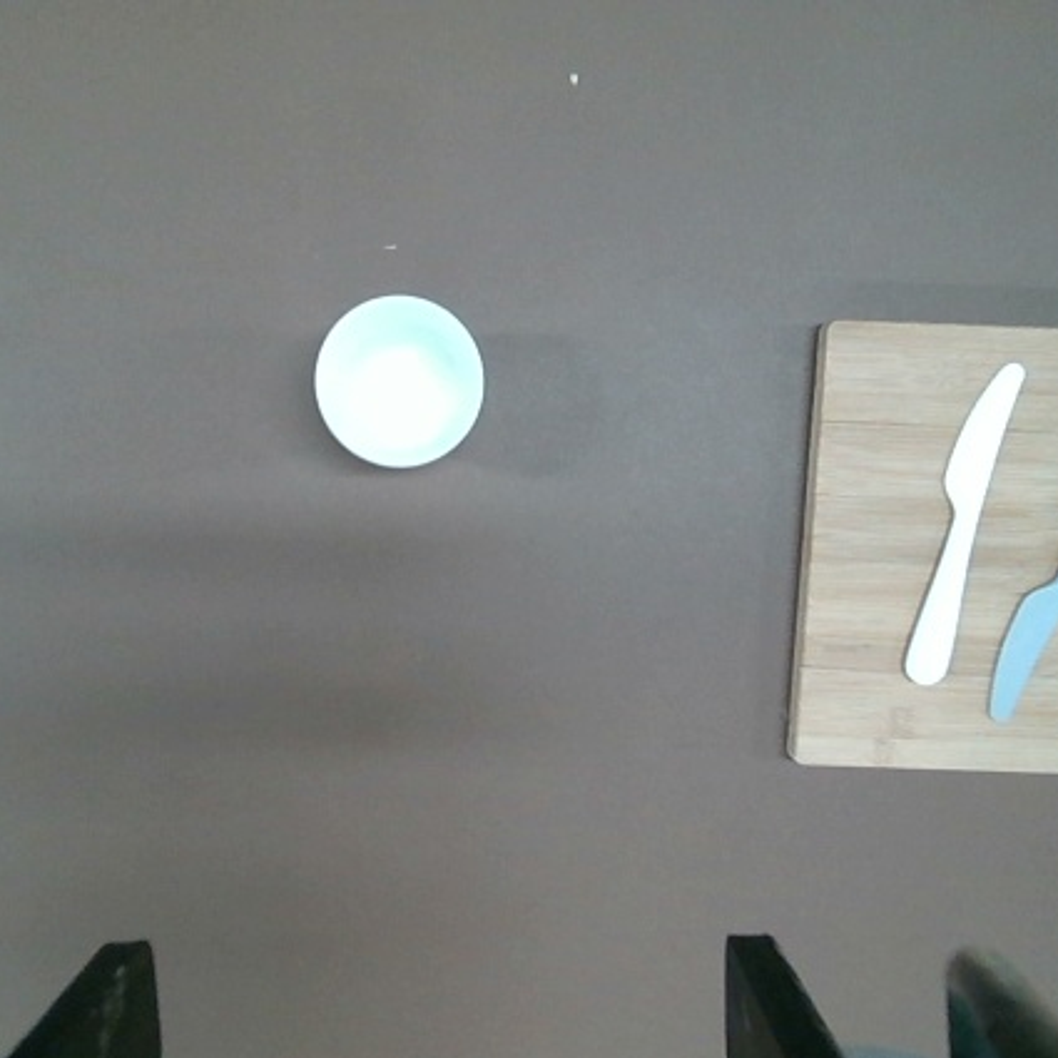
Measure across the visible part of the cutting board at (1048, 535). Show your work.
Actual size ≈ 23.7 cm
Edges: (1041, 770), (1055, 329)
Apparent size = √((1055 − 1041)² + (770 − 329)²) = 441 px
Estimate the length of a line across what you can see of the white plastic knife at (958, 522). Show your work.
Actual size ≈ 16.9 cm
Edges: (917, 683), (998, 372)
Apparent size = √((998 − 917)² + (683 − 372)²) = 321 px
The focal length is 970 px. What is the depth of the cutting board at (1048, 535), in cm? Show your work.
Distance from the camera = focal length × actual size ÷ apparent size = 970 × 23.7 ÷ 441 = 52.1 cm
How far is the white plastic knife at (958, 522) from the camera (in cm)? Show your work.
Distance from the camera = focal length × actual size ÷ apparent size = 970 × 16.9 ÷ 321 = 51.1 cm
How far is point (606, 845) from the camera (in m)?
0.549
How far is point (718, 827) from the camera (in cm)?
54.7
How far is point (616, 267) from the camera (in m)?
0.508
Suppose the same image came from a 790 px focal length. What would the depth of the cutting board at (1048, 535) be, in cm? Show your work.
Distance from the camera = focal length × actual size ÷ apparent size = 790 × 23.7 ÷ 441 = 42.5 cm
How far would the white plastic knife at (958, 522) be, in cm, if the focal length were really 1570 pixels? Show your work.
Distance from the camera = focal length × actual size ÷ apparent size = 1570 × 16.9 ÷ 321 = 82.7 cm
